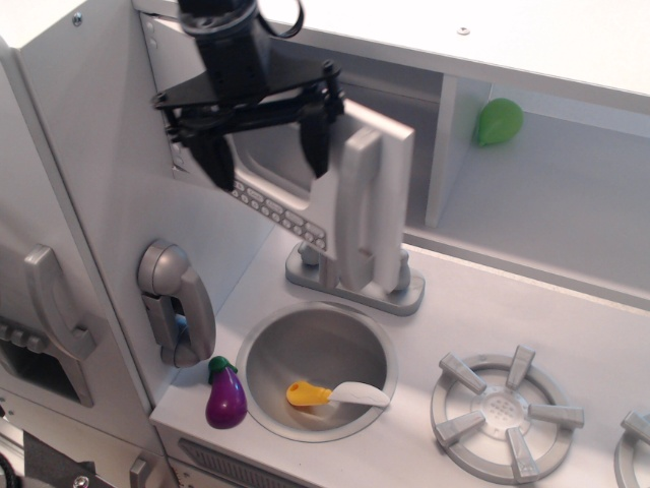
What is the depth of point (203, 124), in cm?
34.6
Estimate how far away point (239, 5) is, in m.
0.287
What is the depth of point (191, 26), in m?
0.292
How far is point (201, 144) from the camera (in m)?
0.348
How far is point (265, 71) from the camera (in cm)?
32.2
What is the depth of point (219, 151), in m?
0.366
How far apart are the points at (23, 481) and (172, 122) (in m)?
0.196
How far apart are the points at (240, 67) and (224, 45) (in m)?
0.014
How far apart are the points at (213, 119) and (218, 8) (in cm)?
7.4
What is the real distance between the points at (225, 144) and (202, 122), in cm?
3.5
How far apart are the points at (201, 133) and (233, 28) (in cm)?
7.1
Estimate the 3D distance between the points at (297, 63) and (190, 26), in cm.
6.6
